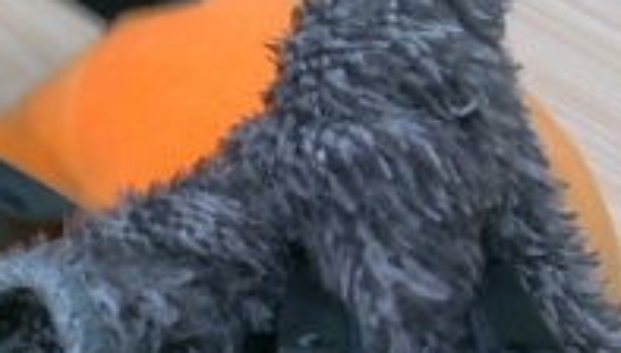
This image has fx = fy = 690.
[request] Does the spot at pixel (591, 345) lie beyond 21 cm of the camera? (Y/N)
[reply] N
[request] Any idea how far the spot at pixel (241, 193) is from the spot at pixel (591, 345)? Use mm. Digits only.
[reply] 53
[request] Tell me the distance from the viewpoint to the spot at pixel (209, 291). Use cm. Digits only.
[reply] 8.9
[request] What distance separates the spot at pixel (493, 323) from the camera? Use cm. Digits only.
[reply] 7.7
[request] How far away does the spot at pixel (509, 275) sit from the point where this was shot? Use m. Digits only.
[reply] 0.089
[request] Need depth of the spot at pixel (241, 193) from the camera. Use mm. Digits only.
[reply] 93
